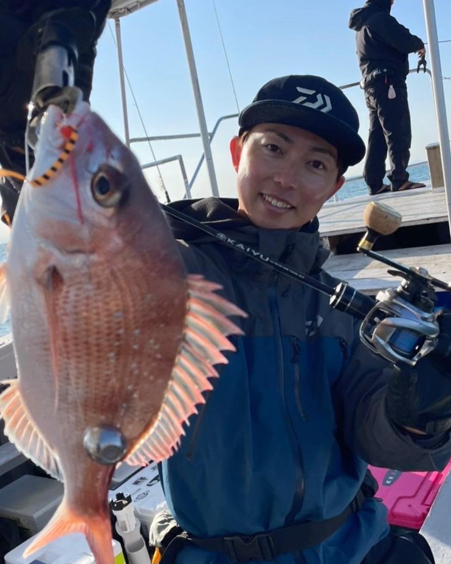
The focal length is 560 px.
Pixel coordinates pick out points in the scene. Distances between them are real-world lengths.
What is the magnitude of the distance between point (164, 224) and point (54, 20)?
0.67m

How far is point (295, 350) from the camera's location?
77.1 inches

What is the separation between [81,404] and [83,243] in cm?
37

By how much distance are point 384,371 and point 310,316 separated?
1.07 feet

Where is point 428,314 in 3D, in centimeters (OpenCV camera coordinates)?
(59, 10, 162)

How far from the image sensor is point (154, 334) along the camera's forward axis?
1261 millimetres

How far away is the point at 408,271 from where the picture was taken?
1791 millimetres

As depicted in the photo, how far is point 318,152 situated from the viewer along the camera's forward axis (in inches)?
81.6

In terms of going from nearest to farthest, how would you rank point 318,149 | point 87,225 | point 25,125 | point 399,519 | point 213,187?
point 87,225, point 25,125, point 318,149, point 399,519, point 213,187

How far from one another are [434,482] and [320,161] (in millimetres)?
2312

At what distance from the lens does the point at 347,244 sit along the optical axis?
6.72 meters

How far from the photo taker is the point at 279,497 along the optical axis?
1828mm

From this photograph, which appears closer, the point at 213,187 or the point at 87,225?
the point at 87,225

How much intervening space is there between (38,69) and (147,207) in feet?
1.32

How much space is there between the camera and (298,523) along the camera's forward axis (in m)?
1.86

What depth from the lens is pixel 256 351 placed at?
1932 mm

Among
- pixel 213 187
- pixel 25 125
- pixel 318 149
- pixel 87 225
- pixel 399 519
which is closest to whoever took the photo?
pixel 87 225

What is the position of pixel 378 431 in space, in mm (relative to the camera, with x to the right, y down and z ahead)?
(499, 484, 1815)

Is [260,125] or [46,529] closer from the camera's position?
[46,529]

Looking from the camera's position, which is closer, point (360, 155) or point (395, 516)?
point (360, 155)

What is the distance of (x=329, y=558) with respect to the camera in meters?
1.87

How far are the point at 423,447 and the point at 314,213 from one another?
927 mm

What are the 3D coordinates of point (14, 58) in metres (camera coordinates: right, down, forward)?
(-0.60, -0.63, 1.60)
